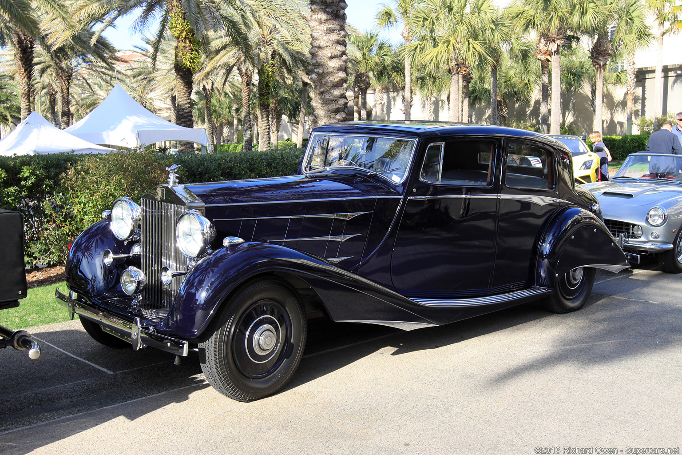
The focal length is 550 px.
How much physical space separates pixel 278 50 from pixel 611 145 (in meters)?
17.7

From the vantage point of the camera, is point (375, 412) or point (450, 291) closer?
point (375, 412)

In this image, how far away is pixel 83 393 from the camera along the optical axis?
3.67 m

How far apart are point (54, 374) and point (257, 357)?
1.60 metres

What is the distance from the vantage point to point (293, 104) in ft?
146

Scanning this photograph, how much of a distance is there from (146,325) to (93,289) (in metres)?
0.96

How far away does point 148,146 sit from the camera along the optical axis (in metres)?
8.02

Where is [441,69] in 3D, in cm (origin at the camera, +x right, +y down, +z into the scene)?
(441, -696, 2427)

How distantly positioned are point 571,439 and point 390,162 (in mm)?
2358

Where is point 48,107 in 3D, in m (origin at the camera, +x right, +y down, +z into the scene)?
(-25.72, -10.55, 48.34)

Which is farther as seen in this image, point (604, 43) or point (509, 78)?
point (509, 78)

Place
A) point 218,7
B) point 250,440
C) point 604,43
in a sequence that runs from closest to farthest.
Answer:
point 250,440, point 218,7, point 604,43

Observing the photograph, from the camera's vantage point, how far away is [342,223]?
405 centimetres

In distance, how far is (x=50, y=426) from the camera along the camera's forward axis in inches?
127

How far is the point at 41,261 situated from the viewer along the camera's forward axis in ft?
25.1

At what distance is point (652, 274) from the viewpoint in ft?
24.1

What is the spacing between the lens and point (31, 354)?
3016mm

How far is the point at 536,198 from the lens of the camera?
16.6 ft

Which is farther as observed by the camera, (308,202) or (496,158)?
(496,158)

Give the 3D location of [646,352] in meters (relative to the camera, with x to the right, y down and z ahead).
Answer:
(2.45, 1.00, 4.41)

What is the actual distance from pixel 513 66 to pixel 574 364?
34.6 meters

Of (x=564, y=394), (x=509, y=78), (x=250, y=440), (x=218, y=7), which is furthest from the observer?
(x=509, y=78)

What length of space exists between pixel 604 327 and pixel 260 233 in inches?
131
